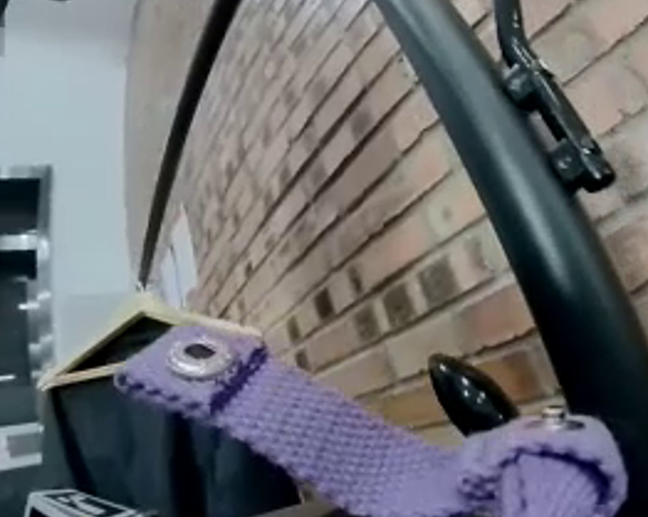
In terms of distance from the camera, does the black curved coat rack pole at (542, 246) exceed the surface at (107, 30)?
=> no
